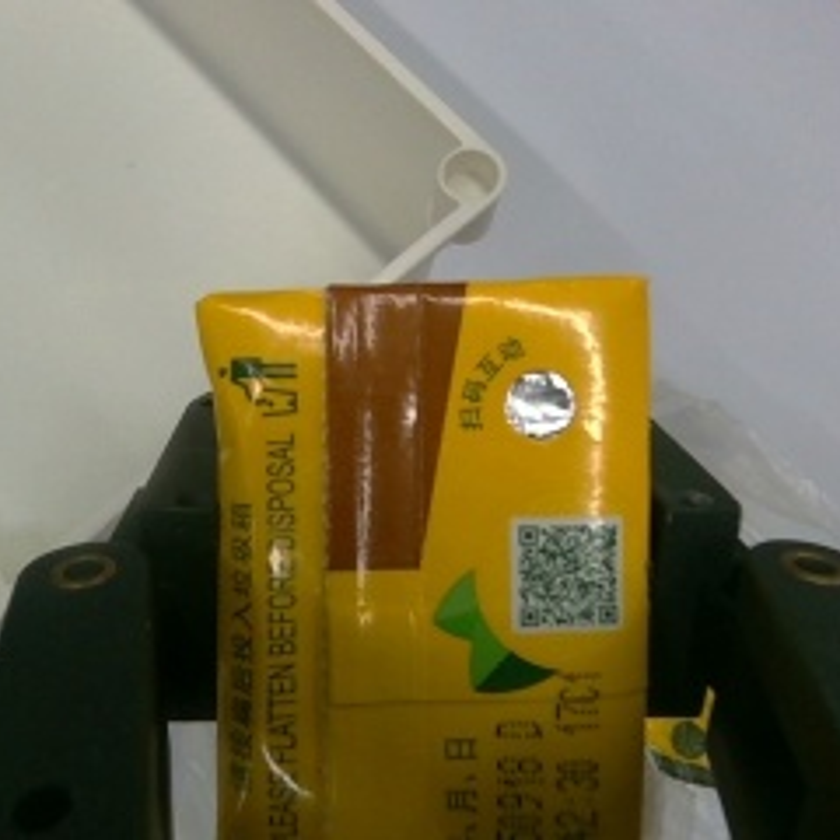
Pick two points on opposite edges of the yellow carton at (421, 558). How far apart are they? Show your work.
Actual size ≈ 4.3 cm
Opposite edges: (218, 558), (649, 558)
Size in pixels = 649 - 218 = 431 px
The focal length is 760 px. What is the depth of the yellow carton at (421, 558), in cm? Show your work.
Depth = focal length * actual size / size in pixels = 760 * 4.3 / 431 = 7.6 cm
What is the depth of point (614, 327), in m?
0.075
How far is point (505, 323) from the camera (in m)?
0.074
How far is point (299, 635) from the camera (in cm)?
7.6
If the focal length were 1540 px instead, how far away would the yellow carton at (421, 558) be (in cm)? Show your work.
Depth = focal length * actual size / size in pixels = 1540 * 4.3 / 431 = 15.4 cm
